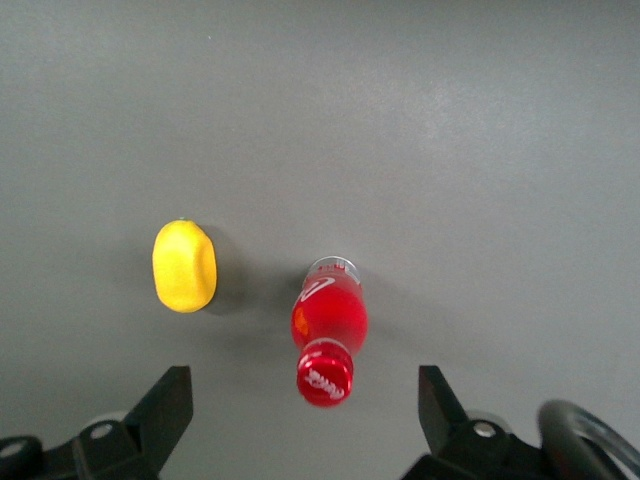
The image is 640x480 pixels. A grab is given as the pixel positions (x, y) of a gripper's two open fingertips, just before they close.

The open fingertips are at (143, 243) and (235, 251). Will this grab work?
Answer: Yes

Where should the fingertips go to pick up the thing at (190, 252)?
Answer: [[150, 259], [229, 271]]

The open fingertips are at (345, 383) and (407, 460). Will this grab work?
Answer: No

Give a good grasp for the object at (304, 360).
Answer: [[290, 310], [364, 389]]

